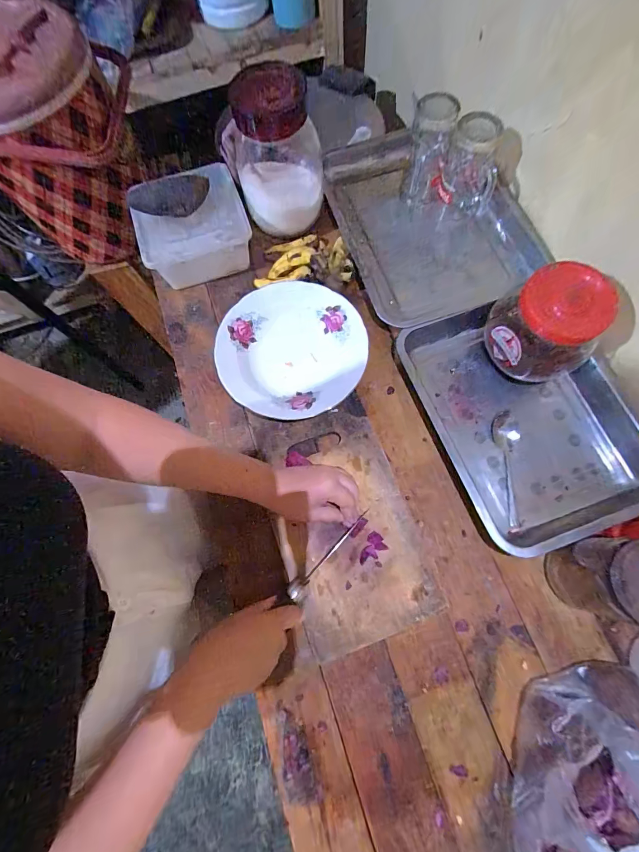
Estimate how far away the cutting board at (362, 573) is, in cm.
48.7
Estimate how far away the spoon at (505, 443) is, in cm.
48.9
